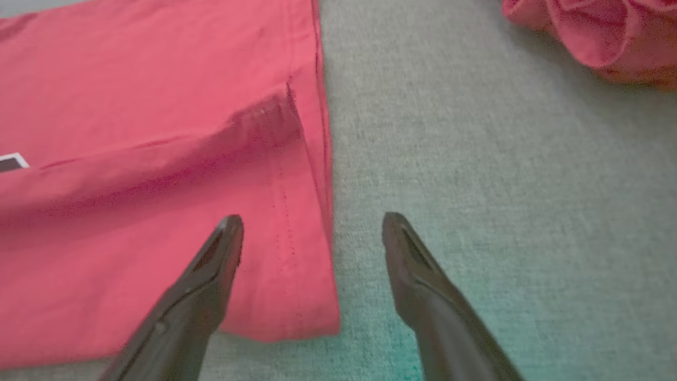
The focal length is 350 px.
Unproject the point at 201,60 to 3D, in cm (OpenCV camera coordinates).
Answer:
(-7.5, -7.2, 18.4)

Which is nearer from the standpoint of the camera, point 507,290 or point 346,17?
point 507,290

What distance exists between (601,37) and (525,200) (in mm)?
77

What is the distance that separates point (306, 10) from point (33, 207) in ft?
0.544

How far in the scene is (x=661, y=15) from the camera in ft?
0.421

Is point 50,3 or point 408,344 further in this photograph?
point 50,3

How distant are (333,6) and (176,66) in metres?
0.099

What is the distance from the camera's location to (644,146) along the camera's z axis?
154 mm

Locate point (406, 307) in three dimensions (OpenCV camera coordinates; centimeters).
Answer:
(1.6, 2.9, 8.6)

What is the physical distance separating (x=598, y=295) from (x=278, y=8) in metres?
0.206

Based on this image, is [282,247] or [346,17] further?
[346,17]

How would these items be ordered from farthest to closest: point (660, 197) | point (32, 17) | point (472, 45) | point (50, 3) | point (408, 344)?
point (50, 3), point (32, 17), point (472, 45), point (660, 197), point (408, 344)

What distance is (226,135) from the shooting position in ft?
0.424

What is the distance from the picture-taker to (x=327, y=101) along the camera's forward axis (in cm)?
16.7

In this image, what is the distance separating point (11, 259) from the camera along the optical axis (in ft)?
0.413

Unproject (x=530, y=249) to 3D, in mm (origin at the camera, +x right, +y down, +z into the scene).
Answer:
(70, 22, 132)

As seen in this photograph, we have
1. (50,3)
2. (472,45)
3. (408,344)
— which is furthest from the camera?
(50,3)

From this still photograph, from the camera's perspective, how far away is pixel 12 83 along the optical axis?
0.605 feet

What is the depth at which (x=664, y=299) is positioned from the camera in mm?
124

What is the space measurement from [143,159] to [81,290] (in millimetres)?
54

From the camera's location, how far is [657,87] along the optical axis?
0.168m

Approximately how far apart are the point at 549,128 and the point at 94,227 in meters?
0.196

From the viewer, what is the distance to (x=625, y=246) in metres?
0.132
